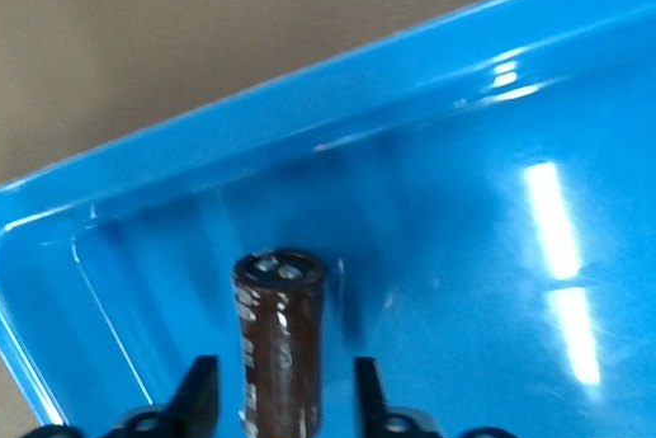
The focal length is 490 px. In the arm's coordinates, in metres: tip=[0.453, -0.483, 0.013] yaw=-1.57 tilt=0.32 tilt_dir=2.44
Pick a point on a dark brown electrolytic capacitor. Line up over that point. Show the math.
Dark brown electrolytic capacitor: at (281, 349)
Where the gripper would land: (284, 400)
Error right in the image ≈ 0.001 m
Error up in the image ≈ 0.024 m
Image right, in the arm's axes = (cos(yaw), sin(yaw)) = (cos(-1.57), sin(-1.57)) = (0.001, -1.000)
Image up, in the arm's axes = (-sin(yaw), cos(yaw)) = (1.000, 0.001)
Move = error right × image right + error up × image up = 0.001 × (0.001, -1.000) + 0.024 × (1.000, 0.001) = (0.024, -0.001) m
Target = tip + move = (0.453, -0.483) + (0.024, -0.001) = (0.477, -0.484) m
Length of the move = √(0.024² + (-0.001)²) = 0.024 m
Lined up to begin with (within 0.02 m)? 0.024 ≥ 0.02, so no
